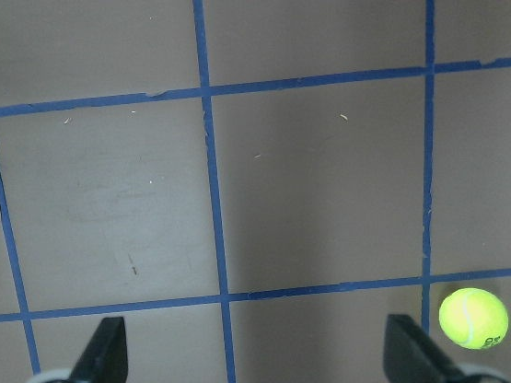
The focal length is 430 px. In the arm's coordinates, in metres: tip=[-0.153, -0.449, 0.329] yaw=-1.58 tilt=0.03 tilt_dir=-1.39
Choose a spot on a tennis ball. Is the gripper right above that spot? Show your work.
Tennis ball: pixel (472, 315)
Spot straight below the gripper: (233, 194)
Error right in the image ≈ 0.253 m
Error up in the image ≈ -0.128 m
Image right, in the arm's axes = (cos(yaw), sin(yaw)) = (cos(-1.58), sin(-1.58)) = (-0.009, -1.000)
Image up, in the arm's axes = (-sin(yaw), cos(yaw)) = (1.000, -0.009)
Move = error right × image right + error up × image up = 0.253 × (-0.009, -1.000) + (-0.128) × (1.000, -0.009) = (-0.130, -0.252) m
Target = tip + move = (-0.153, -0.449) + (-0.130, -0.252) = (-0.283, -0.701) m
Length of the move = √((-0.130)² + (-0.252)²) = 0.284 m
Lined up (within 0.02 m)? 0.284 ≥ 0.02, so no
